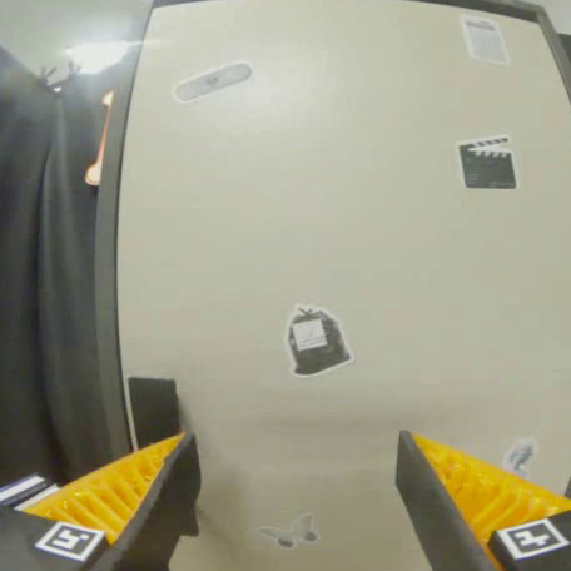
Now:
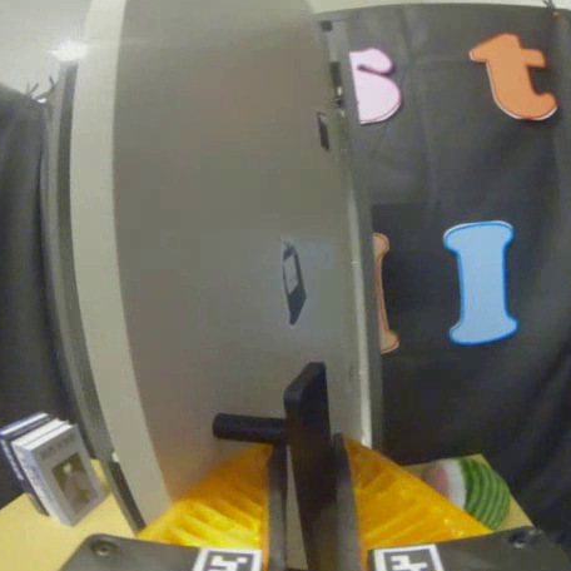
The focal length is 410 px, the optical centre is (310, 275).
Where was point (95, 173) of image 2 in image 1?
moved
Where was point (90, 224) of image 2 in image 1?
moved
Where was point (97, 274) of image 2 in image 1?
moved
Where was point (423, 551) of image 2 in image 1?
on the gripper
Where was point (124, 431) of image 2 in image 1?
moved
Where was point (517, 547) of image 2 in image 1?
on the gripper
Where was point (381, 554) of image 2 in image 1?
on the gripper
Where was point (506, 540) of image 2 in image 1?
on the gripper
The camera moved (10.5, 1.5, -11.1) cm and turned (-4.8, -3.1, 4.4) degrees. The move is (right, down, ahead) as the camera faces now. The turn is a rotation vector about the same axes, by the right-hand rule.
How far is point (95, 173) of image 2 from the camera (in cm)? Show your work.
Same point in image 1: it moved, so can't triangulate
Estimated depth ≈ 9.1 cm
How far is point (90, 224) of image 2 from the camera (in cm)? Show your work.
Same point in image 1: it moved, so can't triangulate
Estimated depth ≈ 9.2 cm
